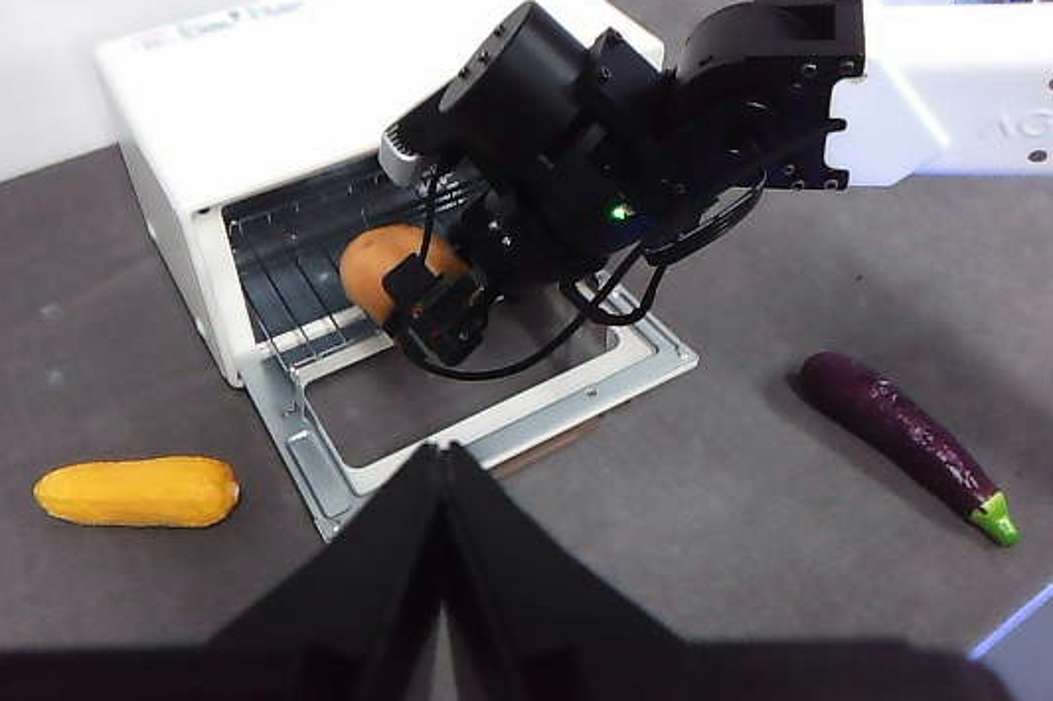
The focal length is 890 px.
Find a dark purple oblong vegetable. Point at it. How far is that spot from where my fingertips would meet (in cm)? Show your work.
Where the fingertips would meet: at (446, 507), depth ≈ 12.3 cm
Dark purple oblong vegetable: at (852, 393), depth ≈ 62.9 cm
Forward = object depth - fingertip depth = 62.9 - 12.3 = 50.6 cm
Right of the fingertips ≈ 28.7 cm
Down from the fingertips ≈ 4.2 cm
Straight-line distance = √(forward² + right² + down²) = √(50.6² + 28.7² + 4.2²) = 58.3 cm
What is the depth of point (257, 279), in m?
0.70
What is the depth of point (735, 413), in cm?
65.4
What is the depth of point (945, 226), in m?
0.78
